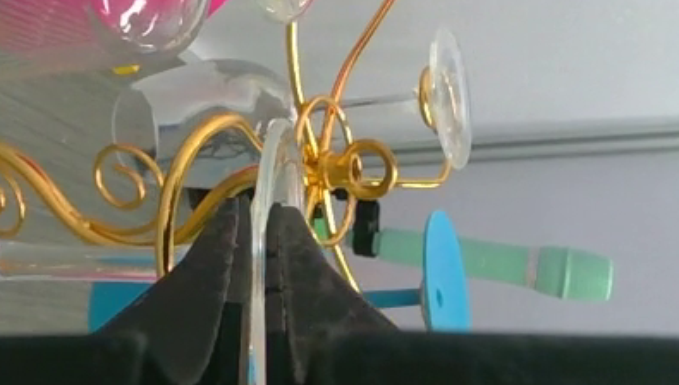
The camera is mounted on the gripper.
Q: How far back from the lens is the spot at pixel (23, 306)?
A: 0.558 meters
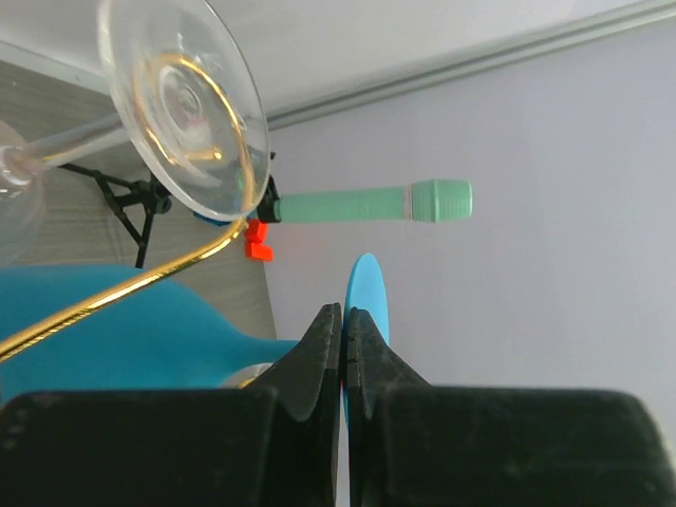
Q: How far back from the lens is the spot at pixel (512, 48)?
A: 0.723 meters
